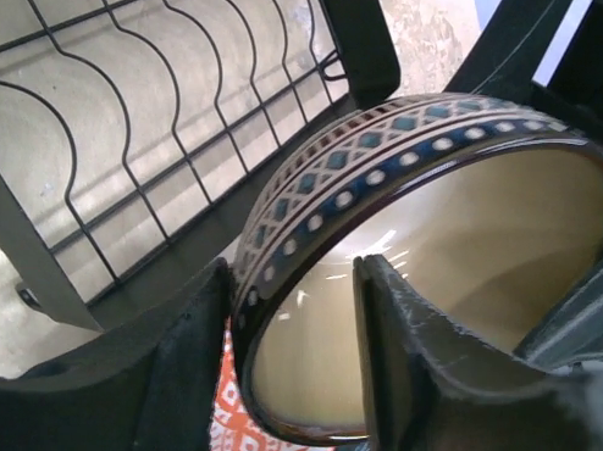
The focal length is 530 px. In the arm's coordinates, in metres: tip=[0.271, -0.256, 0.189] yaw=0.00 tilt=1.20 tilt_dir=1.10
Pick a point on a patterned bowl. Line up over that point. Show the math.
Patterned bowl: at (387, 193)
Going straight down, the gripper lands at: (301, 265)
Gap right in the picture ≈ -0.025 m (as if seen from straight overhead; perspective puts the point's pixel right of the landing spot)
Gap up in the picture ≈ 0.015 m
Picture right, in the arm's axes = (cos(yaw), sin(yaw)) = (cos(0.00), sin(0.00)) = (1.000, 0.000)
Picture up, in the arm's axes = (-sin(yaw), cos(yaw)) = (0.000, 1.000)
Move = gap right × picture right + gap up × picture up = -0.025 × (1.000, 0.000) + 0.015 × (0.000, 1.000) = (-0.025, 0.015) m
New position = tip + move = (0.271, -0.256) + (-0.025, 0.015) = (0.246, -0.241) m
Length of the move = √((-0.025)² + 0.015²) = 0.029 m
Lined up before moving (within 0.02 m)? 0.029 ≥ 0.02, so no
